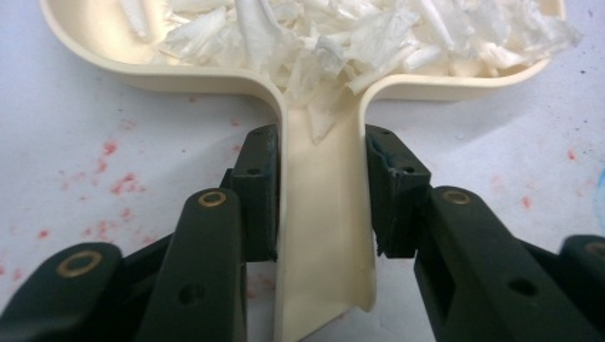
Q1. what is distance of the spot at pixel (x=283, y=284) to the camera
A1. 9.0cm.

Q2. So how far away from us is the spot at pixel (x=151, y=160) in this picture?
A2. 11.0cm.

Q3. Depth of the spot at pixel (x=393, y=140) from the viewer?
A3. 8.7cm.

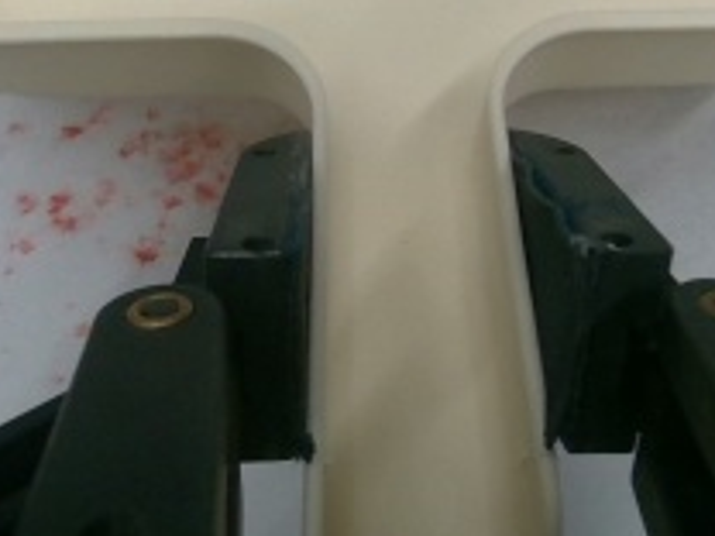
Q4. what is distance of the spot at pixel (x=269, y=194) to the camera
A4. 8.8cm.

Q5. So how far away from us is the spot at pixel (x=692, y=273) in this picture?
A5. 14.2cm.

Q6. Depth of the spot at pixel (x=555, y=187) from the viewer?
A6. 8.9cm.

